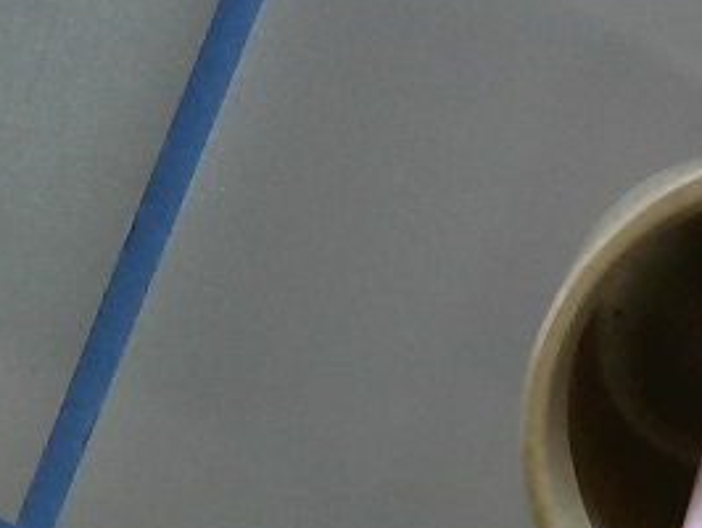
Question: Find the real distance, not the image one, between the spot at <339, 281> and the spot at <318, 381>. I need it in centimetres. Tell me briefly.
Answer: 2.7 centimetres

Question: What is the Euclidean distance between the spot at <51, 458> and the spot at <647, 328>? I need it in centimetres. Tell me briefly.
Answer: roughly 16.0 centimetres

Question: Is distance camera to the spot at <339, 281> smaller than 77 centimetres?
Answer: Yes.

Question: distance camera the spot at <331, 275>
I need it in centimetres. Tell me briefly.
Answer: Roughly 31.1 centimetres.

Question: What's the distance from my viewpoint to the spot at <331, 439>? I need it in centimetres. Tell me briefly.
Answer: Roughly 31.5 centimetres from the viewpoint.

Question: Has the spot at <647, 328> got more than 20 centimetres of space between it and the camera?
Answer: Yes.

